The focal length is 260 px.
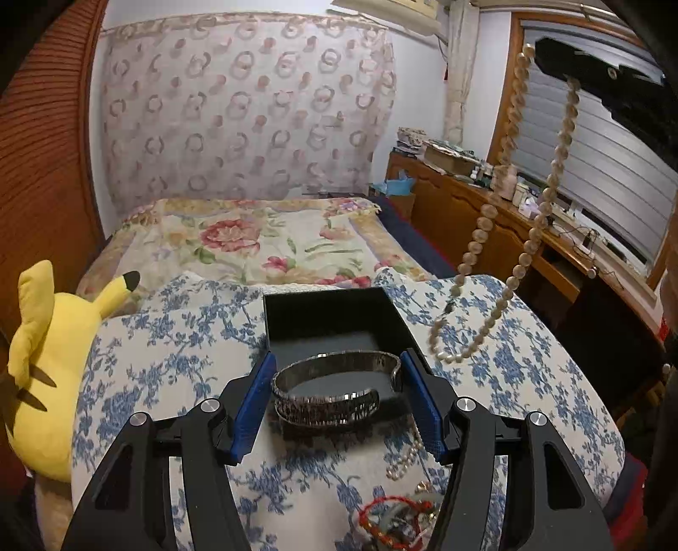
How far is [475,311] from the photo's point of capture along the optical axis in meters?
0.366

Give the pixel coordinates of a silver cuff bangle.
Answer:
(326, 409)

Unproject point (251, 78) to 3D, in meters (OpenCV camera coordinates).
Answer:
(-0.615, -1.481, 1.313)

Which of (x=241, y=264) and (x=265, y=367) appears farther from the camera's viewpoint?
(x=241, y=264)

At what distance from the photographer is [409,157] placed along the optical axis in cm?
191.1

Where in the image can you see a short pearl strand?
[411, 457]

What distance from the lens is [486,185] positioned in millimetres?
1556

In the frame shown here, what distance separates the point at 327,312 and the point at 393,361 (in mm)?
161

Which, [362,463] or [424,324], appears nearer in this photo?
[362,463]

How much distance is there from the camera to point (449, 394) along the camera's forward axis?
3.24 inches

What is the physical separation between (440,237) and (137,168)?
2304 mm

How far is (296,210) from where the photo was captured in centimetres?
125.0

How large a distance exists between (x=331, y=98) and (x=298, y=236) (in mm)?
1342

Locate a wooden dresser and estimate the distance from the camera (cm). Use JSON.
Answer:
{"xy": [452, 218], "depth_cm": 157.1}

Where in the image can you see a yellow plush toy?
[46,368]

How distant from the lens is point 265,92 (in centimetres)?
142.4

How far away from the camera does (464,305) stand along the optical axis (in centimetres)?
37.5

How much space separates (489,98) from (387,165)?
1129 millimetres

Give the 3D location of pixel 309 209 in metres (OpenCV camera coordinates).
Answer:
(-0.151, -0.404, 1.280)

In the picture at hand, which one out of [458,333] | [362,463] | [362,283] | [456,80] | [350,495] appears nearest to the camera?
[350,495]

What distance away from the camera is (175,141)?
1.380 meters

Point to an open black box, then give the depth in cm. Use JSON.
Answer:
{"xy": [321, 299], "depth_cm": 26.4}

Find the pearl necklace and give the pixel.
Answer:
(529, 246)
